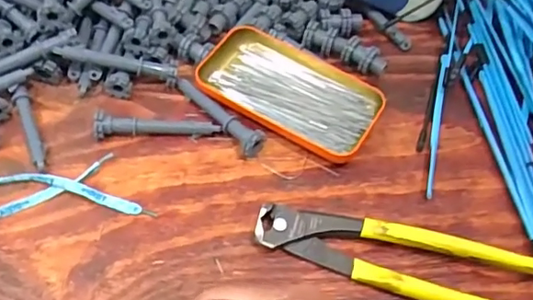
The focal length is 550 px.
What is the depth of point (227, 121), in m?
0.420
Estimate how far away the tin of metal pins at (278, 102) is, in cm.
44.9
